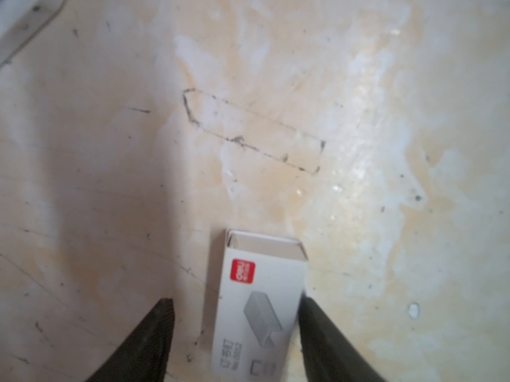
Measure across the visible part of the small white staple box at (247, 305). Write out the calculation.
Physical span ≈ 3.1 cm
Edge pixels: (218, 302), (297, 312)
Span in the image = √((297 − 218)² + (312 − 302)²) = 80 px
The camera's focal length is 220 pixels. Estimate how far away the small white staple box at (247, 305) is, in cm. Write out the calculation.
Distance from the camera = focal length × physical span / span in the image = 220 × 3.1 / 80 = 8.5 cm
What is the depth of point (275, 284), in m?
0.080
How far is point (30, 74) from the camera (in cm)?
8.2
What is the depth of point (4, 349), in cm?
11.6
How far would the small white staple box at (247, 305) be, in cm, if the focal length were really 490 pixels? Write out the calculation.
Distance from the camera = focal length × physical span / span in the image = 490 × 3.1 / 80 = 19.0 cm
